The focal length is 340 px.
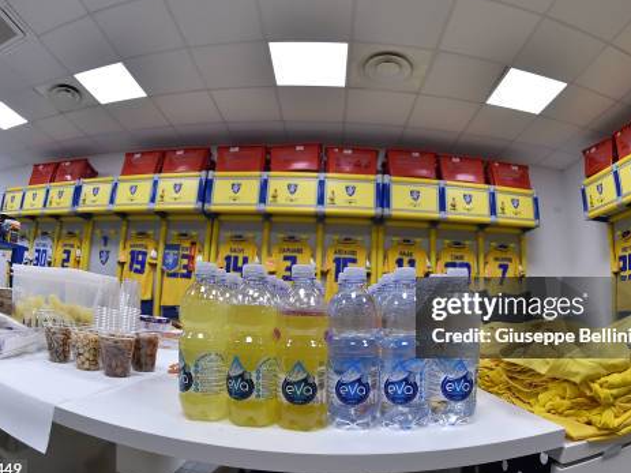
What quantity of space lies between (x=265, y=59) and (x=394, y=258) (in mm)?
2179

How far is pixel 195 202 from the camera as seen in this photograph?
11.5 ft

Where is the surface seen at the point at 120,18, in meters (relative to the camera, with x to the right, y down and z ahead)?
(-1.42, -1.60, 2.59)

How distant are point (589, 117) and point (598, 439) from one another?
3.38 metres

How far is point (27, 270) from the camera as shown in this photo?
1149 millimetres

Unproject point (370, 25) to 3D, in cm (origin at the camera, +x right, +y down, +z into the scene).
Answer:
(40, -151, 238)

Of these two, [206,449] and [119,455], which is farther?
[119,455]

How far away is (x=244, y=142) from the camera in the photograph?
3940 mm

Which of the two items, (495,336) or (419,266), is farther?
(419,266)

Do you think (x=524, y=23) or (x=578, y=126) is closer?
(x=524, y=23)

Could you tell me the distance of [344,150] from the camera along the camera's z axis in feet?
11.4

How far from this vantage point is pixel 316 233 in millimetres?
3620

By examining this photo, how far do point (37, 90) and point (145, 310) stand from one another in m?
2.40

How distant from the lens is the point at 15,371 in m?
0.83

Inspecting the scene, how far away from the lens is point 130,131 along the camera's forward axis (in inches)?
157

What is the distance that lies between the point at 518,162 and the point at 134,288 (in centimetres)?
393

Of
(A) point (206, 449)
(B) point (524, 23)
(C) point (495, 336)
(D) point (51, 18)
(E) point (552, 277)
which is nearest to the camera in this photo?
(A) point (206, 449)

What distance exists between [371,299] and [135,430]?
43 centimetres

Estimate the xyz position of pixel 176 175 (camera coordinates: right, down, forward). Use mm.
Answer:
(-1434, -645, 3661)

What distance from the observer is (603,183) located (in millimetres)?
2788

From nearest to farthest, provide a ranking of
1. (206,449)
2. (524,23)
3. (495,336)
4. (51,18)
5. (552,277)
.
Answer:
(206,449) → (495,336) → (524,23) → (51,18) → (552,277)

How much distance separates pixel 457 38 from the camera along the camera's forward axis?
7.78ft

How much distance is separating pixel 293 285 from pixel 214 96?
3082 millimetres
